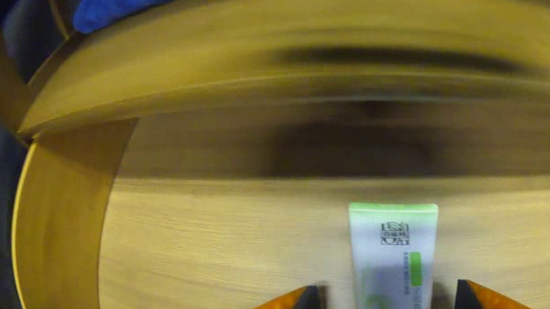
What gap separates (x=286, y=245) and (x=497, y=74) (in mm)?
167

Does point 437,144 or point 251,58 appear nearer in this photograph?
point 251,58

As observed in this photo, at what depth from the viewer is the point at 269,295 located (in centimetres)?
17.3

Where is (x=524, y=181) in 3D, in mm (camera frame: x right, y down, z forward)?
(179, 21, 158)

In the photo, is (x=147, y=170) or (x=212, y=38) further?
(x=147, y=170)

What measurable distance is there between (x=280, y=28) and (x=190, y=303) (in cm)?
20.3

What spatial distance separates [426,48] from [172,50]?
0.419ft

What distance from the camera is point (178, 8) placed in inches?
7.51

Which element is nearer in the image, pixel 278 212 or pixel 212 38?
pixel 212 38

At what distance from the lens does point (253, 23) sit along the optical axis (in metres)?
0.14

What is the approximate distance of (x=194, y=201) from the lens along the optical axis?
0.23 m

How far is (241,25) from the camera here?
0.463ft

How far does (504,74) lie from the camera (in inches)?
3.33

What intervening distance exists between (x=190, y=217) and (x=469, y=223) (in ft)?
0.67

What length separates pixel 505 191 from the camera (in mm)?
159

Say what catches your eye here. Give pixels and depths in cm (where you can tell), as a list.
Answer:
- wooden countertop (363, 35): 11.3 cm
- tube (391, 292)
- open drawer (192, 246): 20.6 cm

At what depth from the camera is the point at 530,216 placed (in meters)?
0.14

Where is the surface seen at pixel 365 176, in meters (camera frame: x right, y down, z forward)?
(0.063, 0.018, 0.200)
